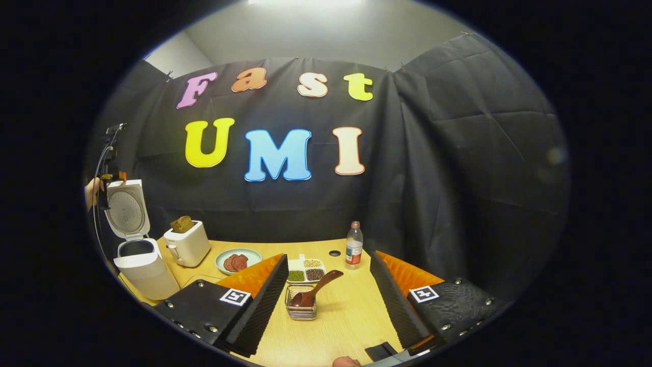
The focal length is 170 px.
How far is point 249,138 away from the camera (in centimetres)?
77.1

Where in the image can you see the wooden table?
(351, 316)

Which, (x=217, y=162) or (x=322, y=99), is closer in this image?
(x=217, y=162)

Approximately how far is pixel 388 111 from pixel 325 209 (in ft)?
2.62

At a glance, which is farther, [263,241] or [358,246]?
[263,241]

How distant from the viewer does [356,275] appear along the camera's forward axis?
0.51m

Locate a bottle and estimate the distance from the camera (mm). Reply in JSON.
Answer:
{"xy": [353, 252], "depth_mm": 531}

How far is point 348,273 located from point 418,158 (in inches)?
27.96

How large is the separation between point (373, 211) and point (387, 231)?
156mm

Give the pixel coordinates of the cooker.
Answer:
(145, 267)

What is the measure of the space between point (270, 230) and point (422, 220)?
78.3 cm

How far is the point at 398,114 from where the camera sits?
891 mm

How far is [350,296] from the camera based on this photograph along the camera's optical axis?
396mm

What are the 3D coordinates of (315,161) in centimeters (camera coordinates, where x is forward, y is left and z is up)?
(85.6, 6.6, 14.8)

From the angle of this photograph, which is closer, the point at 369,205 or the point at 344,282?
the point at 344,282

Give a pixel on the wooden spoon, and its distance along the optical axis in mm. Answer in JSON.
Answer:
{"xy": [318, 288], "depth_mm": 307}

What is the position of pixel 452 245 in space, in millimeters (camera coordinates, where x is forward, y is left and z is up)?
(528, -558, -301)

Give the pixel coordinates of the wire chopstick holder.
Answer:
(301, 312)

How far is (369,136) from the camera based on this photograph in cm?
91.6

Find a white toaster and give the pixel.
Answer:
[187,244]

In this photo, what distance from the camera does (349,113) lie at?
0.89m

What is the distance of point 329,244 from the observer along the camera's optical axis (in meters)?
0.78

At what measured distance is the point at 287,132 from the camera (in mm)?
819
